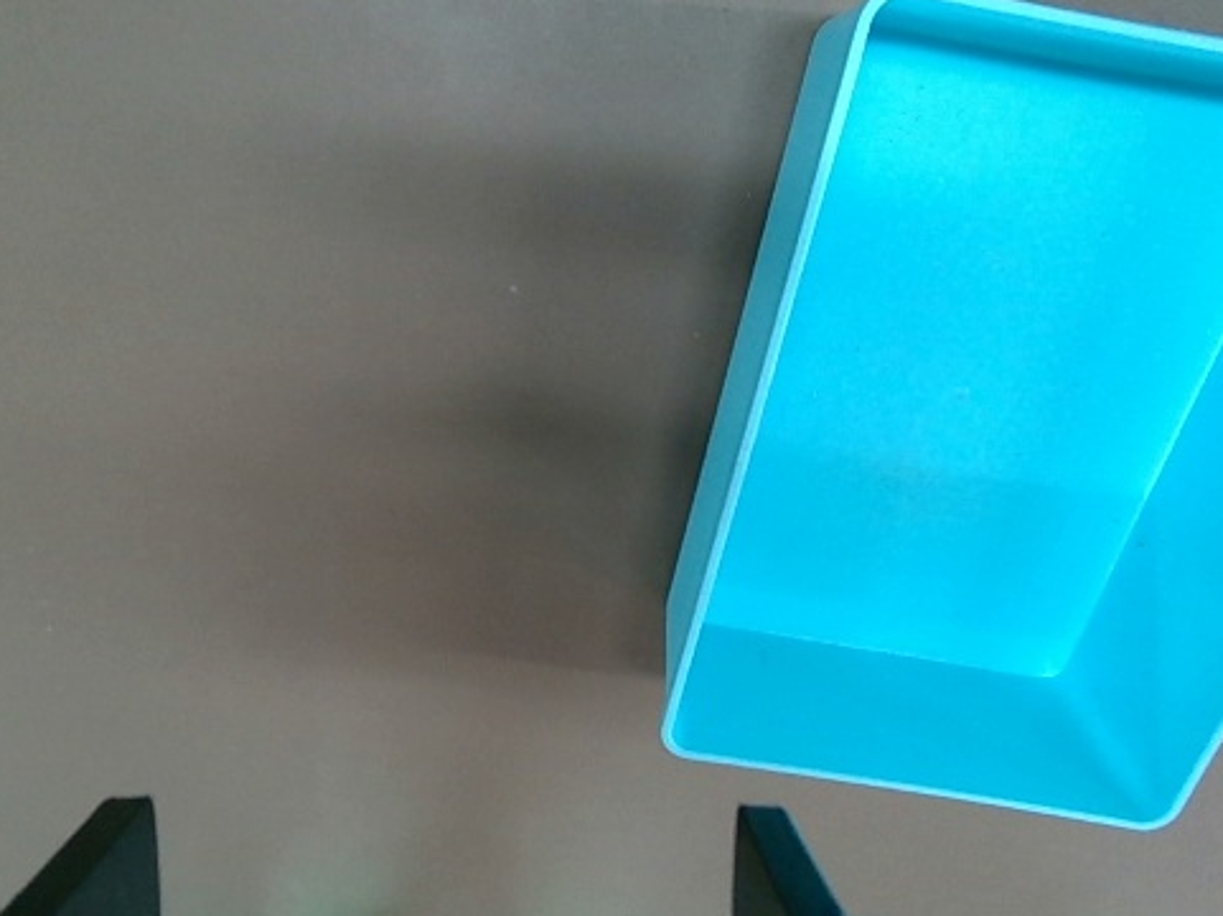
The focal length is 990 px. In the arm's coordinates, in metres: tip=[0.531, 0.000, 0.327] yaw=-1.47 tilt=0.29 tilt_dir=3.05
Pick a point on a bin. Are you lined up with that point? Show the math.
Bin: pixel (769, 471)
Spot straight below the gripper: (528, 323)
Gap right in the picture: about 0.120 m
Gap up in the picture: about -0.075 m
Picture right, in the arm's axes = (cos(yaw), sin(yaw)) = (cos(-1.47), sin(-1.47)) = (0.101, -0.995)
Picture up, in the arm's axes = (-sin(yaw), cos(yaw)) = (0.995, 0.101)
Move = gap right * picture right + gap up * picture up = 0.120 * (0.101, -0.995) + (-0.075) * (0.995, 0.101) = (-0.063, -0.127) m
New position = tip + move = (0.531, 0.000) + (-0.063, -0.127) = (0.468, -0.127) m
Distance to move = sqrt((-0.063)^2 + (-0.127)^2) = 0.142 m
Lined up (within 0.02 m)? 0.142 >= 0.02, so no
